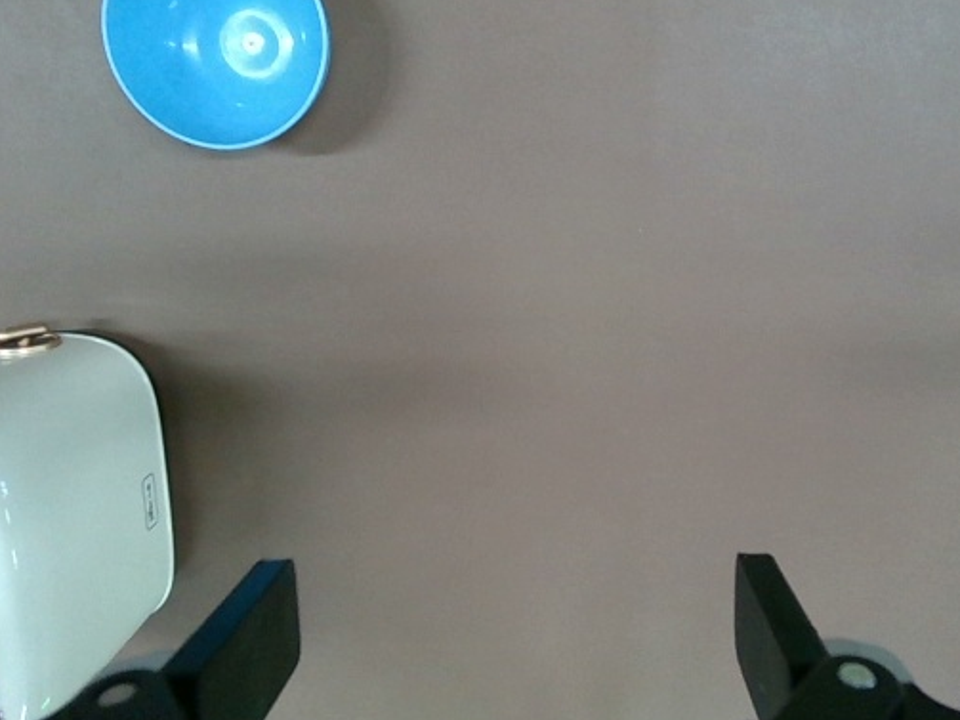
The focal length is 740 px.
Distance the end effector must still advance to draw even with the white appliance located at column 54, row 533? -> 26.2cm
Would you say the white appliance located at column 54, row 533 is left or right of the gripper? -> Left
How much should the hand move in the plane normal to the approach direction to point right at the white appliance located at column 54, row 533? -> 29.4cm to the left, then 10.5cm down
